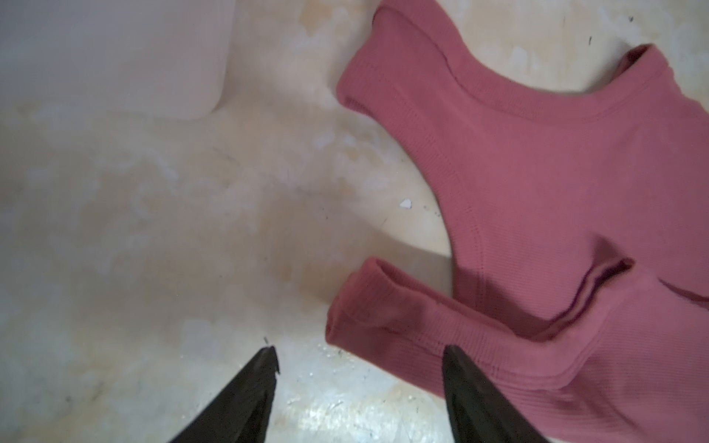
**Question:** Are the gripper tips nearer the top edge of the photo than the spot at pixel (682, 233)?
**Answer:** no

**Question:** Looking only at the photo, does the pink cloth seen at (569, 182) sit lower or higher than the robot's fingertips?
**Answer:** higher

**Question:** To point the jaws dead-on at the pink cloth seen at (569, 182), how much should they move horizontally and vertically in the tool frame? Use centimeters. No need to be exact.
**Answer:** 14 cm right / 3 cm up

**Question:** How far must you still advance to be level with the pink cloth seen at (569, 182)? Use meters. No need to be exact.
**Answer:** 0.10 m

